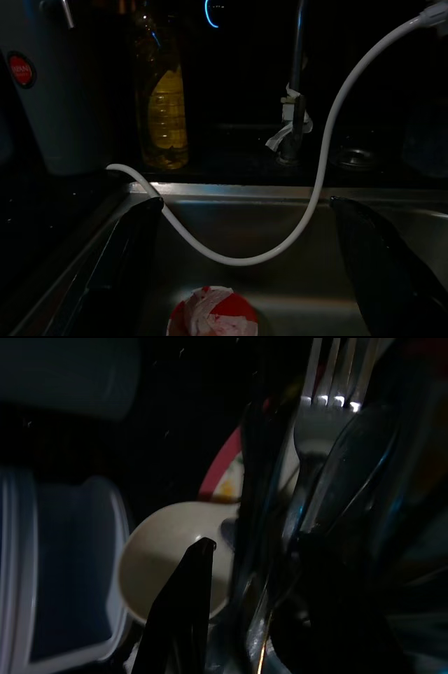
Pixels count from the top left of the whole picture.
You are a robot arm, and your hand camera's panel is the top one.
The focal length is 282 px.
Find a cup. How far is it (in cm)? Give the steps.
Position in the image: (211, 312)
Edge pixels: (173, 311), (255, 311)
Apparent span = 255 − 173 = 82 px
True span ≈ 11.6 cm
Depth = focal length × true span / apparent span = 282 × 11.6 / 82 = 39.9 cm
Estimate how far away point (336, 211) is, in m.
0.104
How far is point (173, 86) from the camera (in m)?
0.416
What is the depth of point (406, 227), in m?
0.390
